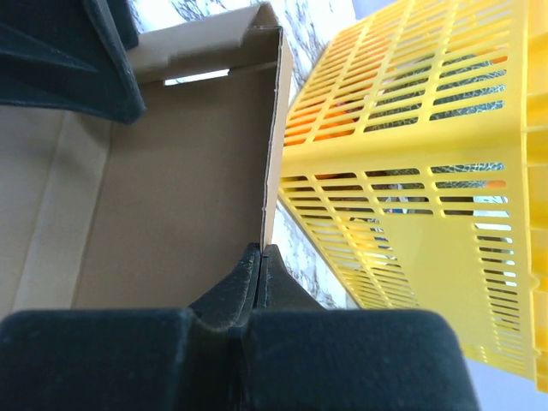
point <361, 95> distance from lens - 29.1 centimetres
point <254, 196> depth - 16.2 centimetres
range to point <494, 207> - 21.8 centimetres
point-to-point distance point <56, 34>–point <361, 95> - 24.0 centimetres
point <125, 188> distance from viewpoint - 19.3 centimetres
